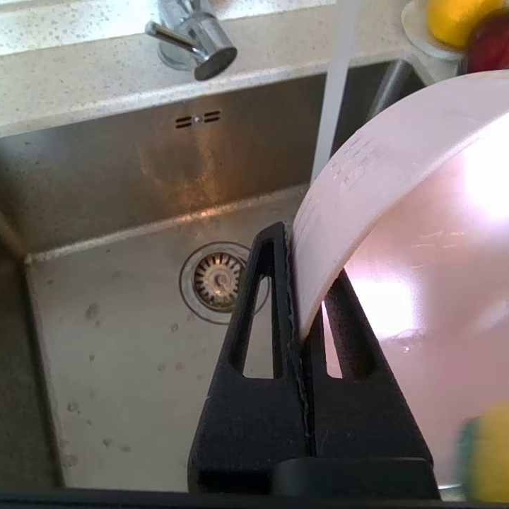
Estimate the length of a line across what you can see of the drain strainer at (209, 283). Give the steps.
Real size ≈ 10.0 cm
Edge pixels: (201, 317), (220, 242)
Size in pixels = sqrt((220 - 201)^2 + (317 - 242)^2) = 77 px
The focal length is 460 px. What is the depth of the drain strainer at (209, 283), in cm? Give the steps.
Distance = focal length * real size / size in pixels = 460 * 10.0 / 77 = 59.7 cm
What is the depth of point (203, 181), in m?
0.550
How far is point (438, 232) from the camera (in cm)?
15.9
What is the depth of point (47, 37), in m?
0.458
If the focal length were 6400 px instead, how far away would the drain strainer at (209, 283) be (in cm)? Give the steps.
Distance = focal length * real size / size in pixels = 6400 * 10.0 / 77 = 831.2 cm
